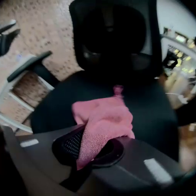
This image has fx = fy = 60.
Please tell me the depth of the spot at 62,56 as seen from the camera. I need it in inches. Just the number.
29.1
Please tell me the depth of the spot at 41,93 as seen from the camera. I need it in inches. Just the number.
30.1
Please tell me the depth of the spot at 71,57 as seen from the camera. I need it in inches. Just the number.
33.9
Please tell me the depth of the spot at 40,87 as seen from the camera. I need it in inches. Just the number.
27.8
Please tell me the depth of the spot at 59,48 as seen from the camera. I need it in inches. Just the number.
25.0
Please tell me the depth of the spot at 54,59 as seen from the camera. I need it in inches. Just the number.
26.9
